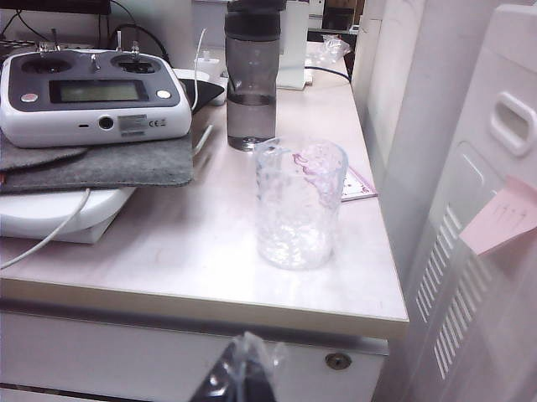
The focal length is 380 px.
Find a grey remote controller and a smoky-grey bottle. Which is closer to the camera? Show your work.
Grey remote controller: at (93, 94), depth ≈ 37.0 cm
Smoky-grey bottle: at (250, 79), depth ≈ 49.4 cm
Depths: 37.0 < 49.4
Answer: grey remote controller
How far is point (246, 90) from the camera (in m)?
0.502
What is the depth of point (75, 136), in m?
0.353
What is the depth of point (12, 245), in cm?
34.3
